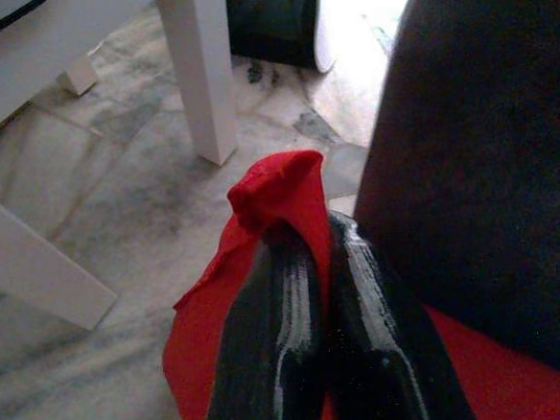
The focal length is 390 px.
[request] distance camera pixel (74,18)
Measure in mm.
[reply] Roughly 291 mm.
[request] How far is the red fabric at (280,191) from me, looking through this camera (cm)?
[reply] Roughly 8.1 cm.
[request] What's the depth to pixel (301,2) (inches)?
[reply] That's 30.6 in.
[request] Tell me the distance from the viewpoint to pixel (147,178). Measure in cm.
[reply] 71.6 cm, roughly.
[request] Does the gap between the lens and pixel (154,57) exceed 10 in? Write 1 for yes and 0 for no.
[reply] 1
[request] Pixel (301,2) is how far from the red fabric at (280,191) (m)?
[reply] About 0.811 m apart.
